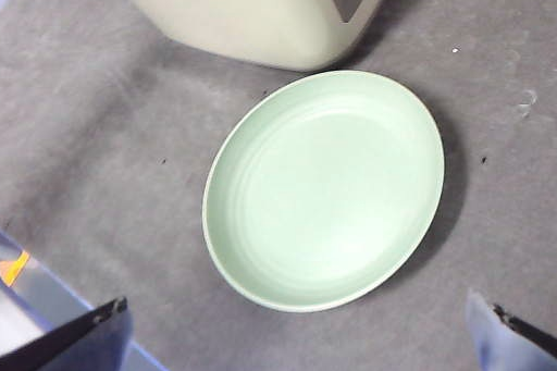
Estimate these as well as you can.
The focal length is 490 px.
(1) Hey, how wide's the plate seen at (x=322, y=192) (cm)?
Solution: 19.6 cm
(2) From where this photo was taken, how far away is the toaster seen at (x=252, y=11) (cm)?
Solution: 36.9 cm
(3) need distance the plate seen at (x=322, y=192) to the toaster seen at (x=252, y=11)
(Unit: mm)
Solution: 146 mm
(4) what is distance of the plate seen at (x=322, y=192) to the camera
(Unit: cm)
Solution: 39.0 cm
